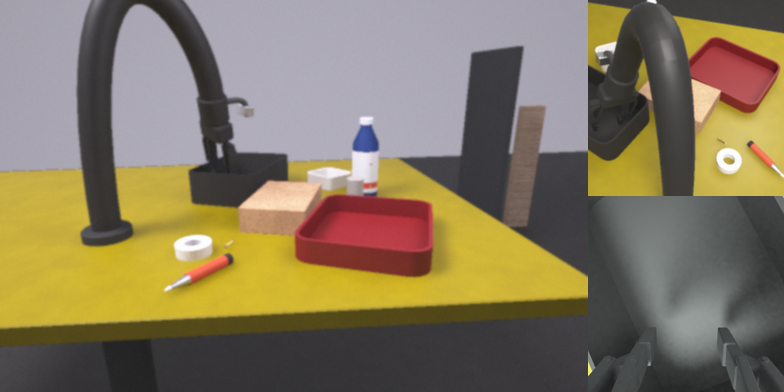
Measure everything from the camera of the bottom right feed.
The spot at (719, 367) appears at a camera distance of 19.5 cm.
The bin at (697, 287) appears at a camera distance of 19.9 cm.
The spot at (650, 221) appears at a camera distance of 21.1 cm.
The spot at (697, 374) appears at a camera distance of 20.1 cm.
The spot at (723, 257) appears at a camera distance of 19.1 cm.
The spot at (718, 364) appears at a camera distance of 19.5 cm.
